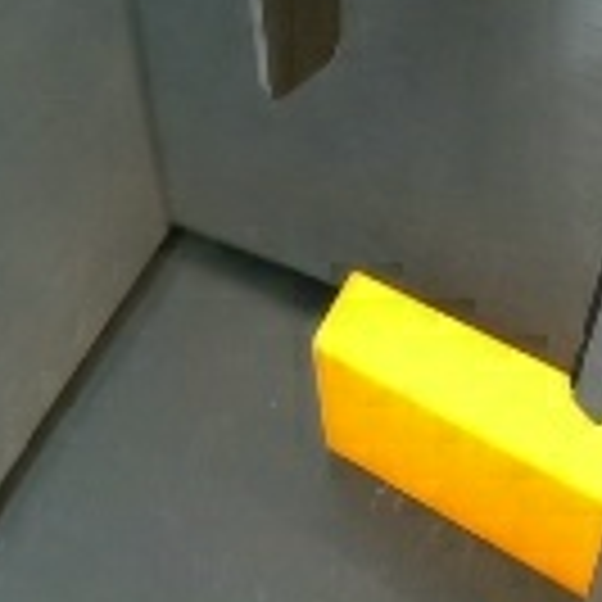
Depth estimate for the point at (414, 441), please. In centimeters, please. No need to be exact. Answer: 23
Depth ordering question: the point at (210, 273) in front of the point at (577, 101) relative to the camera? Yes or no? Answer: No
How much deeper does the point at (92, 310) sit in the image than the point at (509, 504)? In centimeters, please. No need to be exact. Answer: 8
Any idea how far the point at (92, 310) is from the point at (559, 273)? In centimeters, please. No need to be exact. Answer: 18
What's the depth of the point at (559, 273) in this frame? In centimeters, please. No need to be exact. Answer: 25
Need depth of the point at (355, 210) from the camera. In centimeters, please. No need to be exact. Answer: 29
